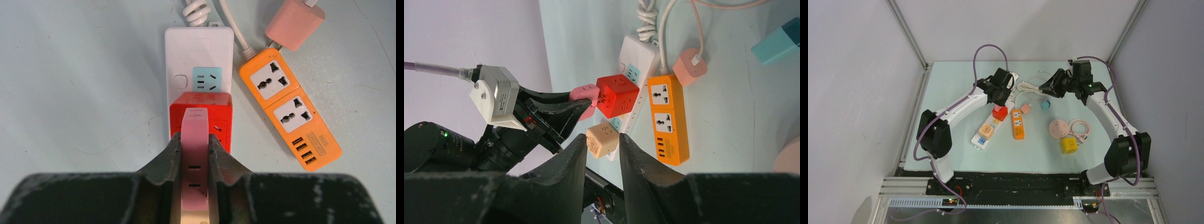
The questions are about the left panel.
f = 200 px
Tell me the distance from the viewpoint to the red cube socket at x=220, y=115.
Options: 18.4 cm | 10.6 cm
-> 18.4 cm
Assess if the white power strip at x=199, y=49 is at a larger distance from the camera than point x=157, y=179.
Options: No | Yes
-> Yes
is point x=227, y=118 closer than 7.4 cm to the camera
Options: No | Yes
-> No
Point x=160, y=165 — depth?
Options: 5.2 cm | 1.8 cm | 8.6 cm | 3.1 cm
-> 8.6 cm
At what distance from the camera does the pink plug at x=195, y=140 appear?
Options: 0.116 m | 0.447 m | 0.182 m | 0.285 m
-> 0.116 m
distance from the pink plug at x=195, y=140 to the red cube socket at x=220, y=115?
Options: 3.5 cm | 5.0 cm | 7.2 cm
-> 7.2 cm
